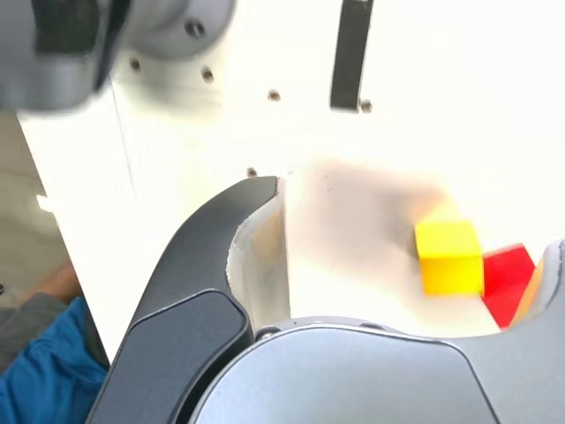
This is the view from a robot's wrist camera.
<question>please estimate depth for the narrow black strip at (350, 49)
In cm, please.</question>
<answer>Looks like 21.9 cm.</answer>
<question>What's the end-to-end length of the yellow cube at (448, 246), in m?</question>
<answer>It's 0.059 m long.</answer>
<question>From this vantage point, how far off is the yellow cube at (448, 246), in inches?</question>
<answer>I'd estimate 9.5 in.</answer>
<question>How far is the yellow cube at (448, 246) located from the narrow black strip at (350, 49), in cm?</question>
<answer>Close to 15.0 cm.</answer>
